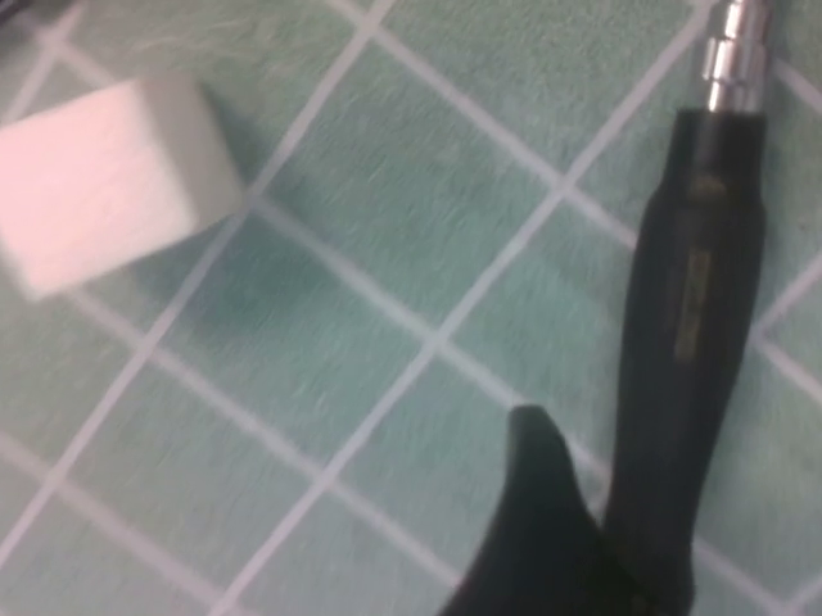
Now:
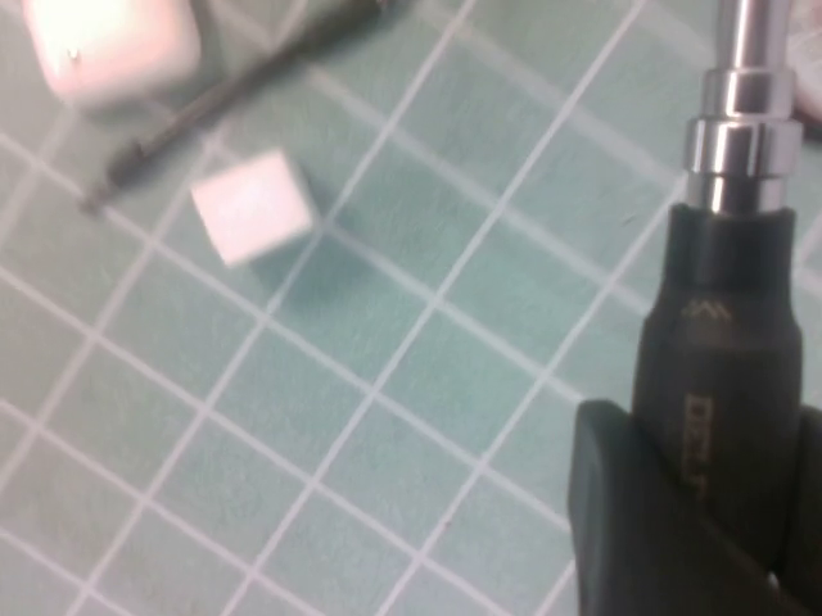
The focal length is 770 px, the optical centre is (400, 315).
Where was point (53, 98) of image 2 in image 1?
out of view
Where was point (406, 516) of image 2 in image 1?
out of view
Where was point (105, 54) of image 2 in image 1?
out of view
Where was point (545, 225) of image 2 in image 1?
hidden
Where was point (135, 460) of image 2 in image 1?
out of view
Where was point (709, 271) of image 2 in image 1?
moved
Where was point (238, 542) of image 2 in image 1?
out of view
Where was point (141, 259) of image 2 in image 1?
out of view
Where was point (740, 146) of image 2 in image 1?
moved
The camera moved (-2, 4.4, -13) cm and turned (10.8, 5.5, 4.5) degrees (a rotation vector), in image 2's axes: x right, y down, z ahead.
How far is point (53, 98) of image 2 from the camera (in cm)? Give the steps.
Same point in image 1: out of view, so can't triangulate
Depth ≈ 27.7 cm
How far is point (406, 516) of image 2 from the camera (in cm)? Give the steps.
Same point in image 1: out of view, so can't triangulate
Depth ≈ 30.3 cm
